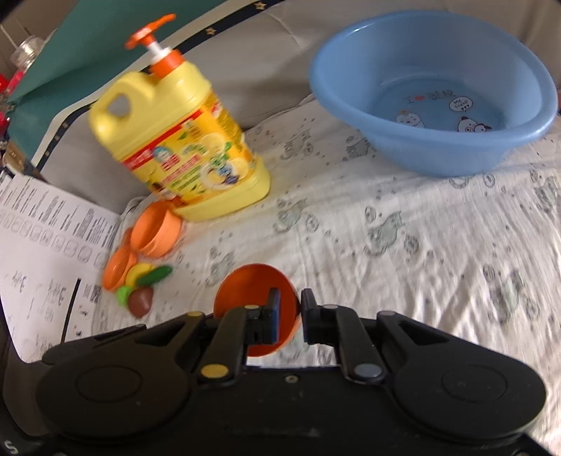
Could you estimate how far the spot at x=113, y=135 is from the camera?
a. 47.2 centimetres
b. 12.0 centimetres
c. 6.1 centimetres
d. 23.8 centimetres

d. 23.8 centimetres

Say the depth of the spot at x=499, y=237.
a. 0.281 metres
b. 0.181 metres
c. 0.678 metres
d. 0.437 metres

b. 0.181 metres

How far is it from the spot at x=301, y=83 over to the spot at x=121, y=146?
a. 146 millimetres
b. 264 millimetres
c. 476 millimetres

b. 264 millimetres

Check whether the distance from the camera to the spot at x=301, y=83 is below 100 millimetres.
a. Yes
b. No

b. No

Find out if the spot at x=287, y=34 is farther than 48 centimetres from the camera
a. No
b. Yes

a. No

